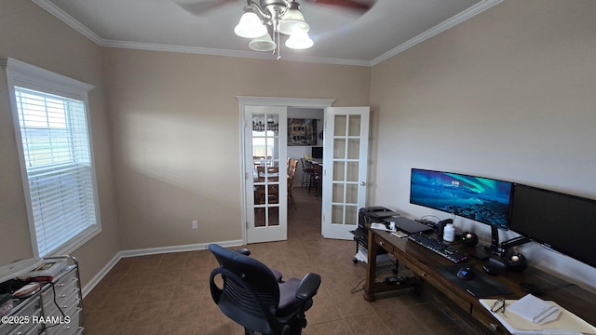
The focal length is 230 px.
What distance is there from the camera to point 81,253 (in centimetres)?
228

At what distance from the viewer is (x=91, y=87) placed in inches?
95.7

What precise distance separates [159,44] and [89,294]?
2800 mm

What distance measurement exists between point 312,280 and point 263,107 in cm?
242

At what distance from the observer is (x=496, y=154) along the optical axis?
1.87 metres

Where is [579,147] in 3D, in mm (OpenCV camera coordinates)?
(1698, -121, 1412)

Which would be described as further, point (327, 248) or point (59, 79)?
point (327, 248)

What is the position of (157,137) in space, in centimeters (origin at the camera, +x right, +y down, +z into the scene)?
(-177, -38, 296)

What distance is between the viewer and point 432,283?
5.05ft

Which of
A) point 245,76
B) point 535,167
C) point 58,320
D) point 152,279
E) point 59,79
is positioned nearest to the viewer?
point 58,320

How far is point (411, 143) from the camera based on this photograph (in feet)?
9.16

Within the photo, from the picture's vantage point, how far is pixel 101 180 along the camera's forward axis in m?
2.64

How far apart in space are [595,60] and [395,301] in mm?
2233

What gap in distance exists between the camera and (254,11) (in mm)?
1391

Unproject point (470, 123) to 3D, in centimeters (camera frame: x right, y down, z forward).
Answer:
(153, -39, 208)

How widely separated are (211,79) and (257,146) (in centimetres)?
104

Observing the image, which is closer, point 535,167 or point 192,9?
point 535,167

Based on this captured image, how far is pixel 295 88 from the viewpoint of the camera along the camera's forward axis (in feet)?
10.8

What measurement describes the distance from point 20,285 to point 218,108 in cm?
236

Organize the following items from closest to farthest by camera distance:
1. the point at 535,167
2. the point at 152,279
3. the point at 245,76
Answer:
the point at 535,167 → the point at 152,279 → the point at 245,76

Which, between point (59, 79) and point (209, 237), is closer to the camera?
point (59, 79)

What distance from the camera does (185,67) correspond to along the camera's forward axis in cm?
294

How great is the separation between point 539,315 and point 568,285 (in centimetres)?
53
